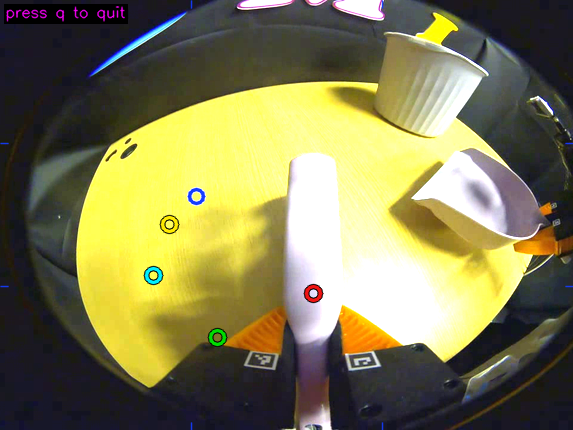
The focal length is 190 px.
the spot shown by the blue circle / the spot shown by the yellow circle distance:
5.7 cm
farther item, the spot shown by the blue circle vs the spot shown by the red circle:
the spot shown by the blue circle
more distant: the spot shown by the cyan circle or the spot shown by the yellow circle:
the spot shown by the yellow circle
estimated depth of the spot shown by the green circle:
15.2 cm
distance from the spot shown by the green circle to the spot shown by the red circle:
13.5 cm
